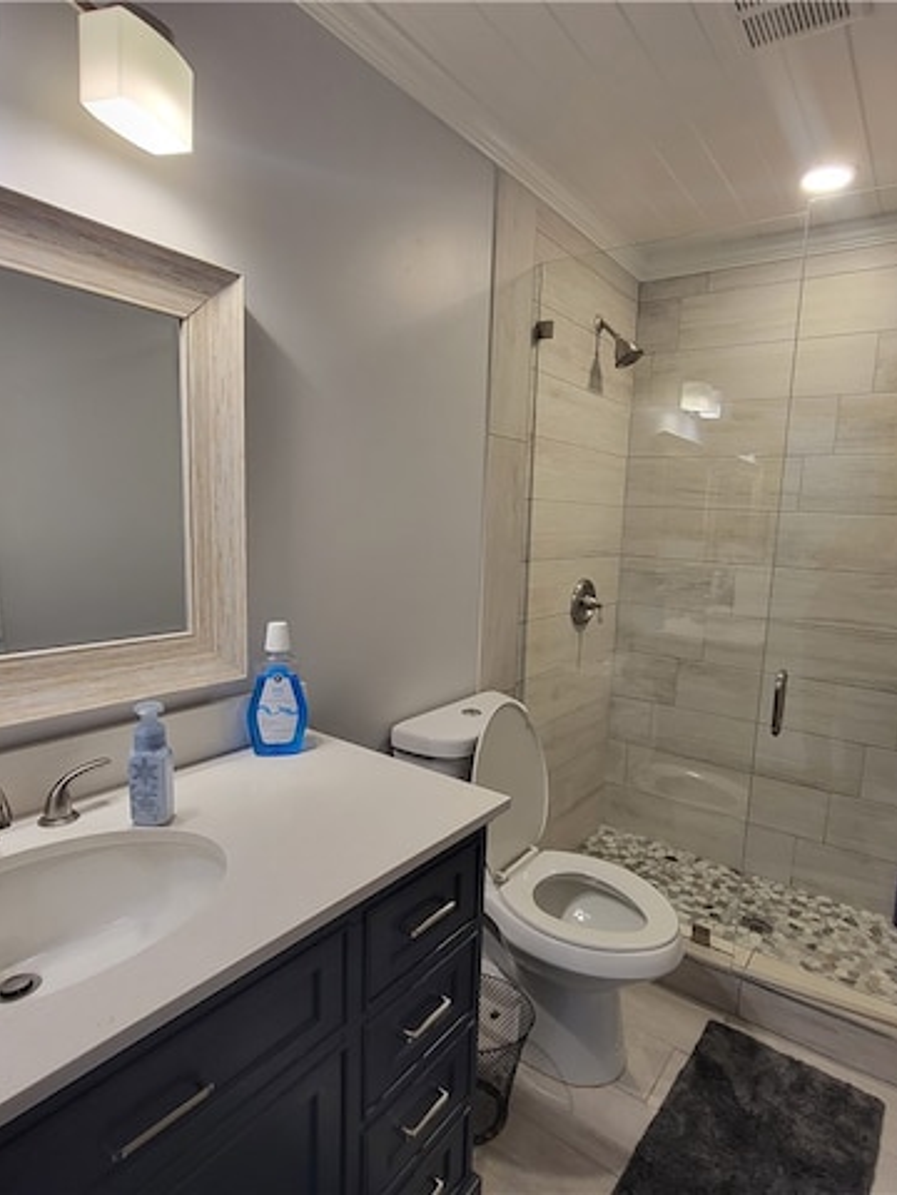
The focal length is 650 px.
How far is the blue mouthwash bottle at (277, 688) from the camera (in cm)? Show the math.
Opposite edges: (278, 620), (277, 756)
Real span ≈ 26.0 cm
Span in the image = √((278 − 277)² + (756 − 620)²) = 136 px
Distance = focal length × real span ÷ span in the image = 650 × 26.0 ÷ 136 = 124.3 cm
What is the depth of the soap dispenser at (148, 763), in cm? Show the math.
Opposite edges: (148, 701), (152, 827)
Real span ≈ 18.9 cm
Span in the image = √((152 − 148)² + (827 − 701)²) = 126 px
Distance = focal length × real span ÷ span in the image = 650 × 18.9 ÷ 126 = 97.5 cm
